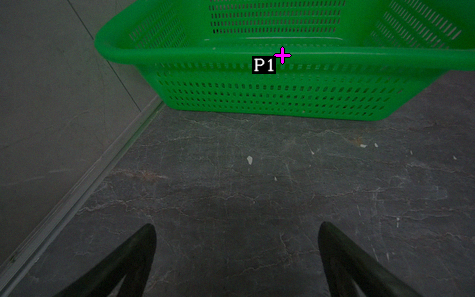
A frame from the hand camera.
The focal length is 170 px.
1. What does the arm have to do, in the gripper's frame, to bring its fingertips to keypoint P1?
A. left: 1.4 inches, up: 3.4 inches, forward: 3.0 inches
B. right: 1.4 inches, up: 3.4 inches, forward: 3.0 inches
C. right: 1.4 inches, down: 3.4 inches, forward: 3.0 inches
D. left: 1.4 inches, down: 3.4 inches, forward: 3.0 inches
B
